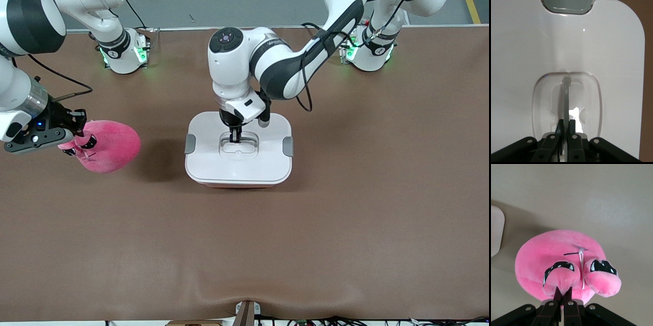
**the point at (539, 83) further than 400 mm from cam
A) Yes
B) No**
B)

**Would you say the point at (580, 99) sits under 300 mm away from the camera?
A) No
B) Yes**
B)

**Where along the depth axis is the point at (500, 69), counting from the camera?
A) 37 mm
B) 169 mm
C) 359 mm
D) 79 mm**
B)

